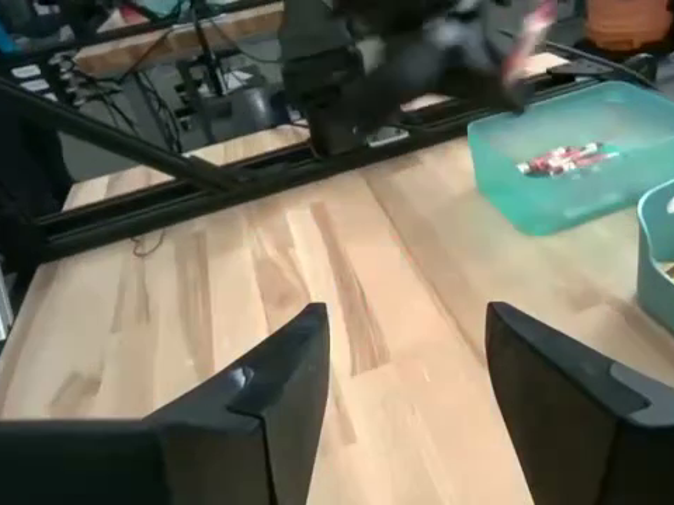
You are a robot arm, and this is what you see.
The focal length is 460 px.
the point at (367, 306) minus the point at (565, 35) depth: -2509 millimeters
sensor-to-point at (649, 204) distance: 286 millimeters
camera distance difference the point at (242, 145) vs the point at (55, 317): 218 millimeters
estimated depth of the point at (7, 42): 1453 millimeters
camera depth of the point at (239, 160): 570 millimeters
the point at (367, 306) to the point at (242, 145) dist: 386 millimeters
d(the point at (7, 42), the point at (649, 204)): 1780 millimeters
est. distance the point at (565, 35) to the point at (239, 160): 3128 millimeters
